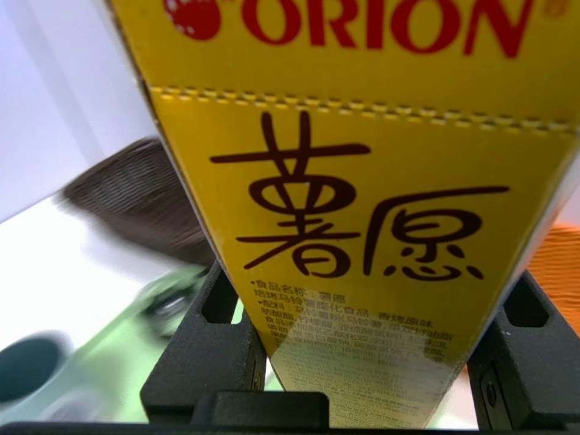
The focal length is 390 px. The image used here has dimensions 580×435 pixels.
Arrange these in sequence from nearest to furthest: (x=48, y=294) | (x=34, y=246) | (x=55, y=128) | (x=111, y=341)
(x=111, y=341)
(x=48, y=294)
(x=34, y=246)
(x=55, y=128)

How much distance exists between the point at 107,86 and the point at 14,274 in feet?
1.150

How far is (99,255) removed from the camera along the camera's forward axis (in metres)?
0.645

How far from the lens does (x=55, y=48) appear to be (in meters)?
0.736

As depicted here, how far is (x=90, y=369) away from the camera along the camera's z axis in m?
0.451

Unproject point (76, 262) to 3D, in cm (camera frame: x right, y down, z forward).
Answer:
(-32.9, 7.0, 63.7)

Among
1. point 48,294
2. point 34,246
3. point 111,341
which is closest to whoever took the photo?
point 111,341

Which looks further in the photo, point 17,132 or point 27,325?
point 17,132

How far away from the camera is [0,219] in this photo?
774mm

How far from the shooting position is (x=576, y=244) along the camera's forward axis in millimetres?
382

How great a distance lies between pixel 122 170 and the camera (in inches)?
27.95

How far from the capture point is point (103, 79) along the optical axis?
0.729m

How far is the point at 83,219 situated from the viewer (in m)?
0.754

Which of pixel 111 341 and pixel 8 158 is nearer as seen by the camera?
pixel 111 341

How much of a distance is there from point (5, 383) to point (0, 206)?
0.525 metres

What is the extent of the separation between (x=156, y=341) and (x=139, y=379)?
0.043 metres

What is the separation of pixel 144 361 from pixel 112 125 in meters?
0.511

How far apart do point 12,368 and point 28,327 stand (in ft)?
0.606

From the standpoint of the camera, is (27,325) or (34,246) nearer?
(27,325)

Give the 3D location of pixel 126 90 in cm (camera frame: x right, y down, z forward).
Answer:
(-28.7, -22.4, 72.4)

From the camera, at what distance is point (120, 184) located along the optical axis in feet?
2.323

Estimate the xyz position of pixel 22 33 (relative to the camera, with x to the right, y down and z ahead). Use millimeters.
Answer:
(-457, -315, 718)

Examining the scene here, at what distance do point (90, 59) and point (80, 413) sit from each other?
0.598m
